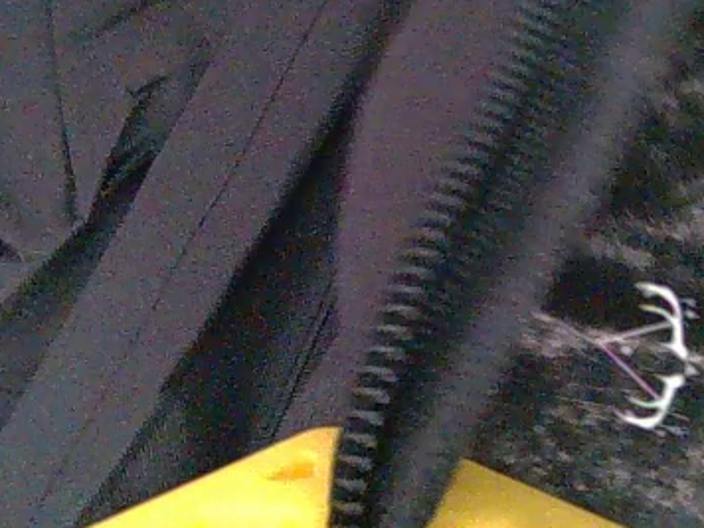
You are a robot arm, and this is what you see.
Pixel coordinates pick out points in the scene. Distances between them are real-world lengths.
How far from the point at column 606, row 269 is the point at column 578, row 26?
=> 9.1 cm
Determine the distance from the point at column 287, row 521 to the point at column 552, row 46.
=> 4.9 cm
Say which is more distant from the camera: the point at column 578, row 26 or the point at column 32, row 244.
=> the point at column 32, row 244
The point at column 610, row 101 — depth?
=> 6.5 cm
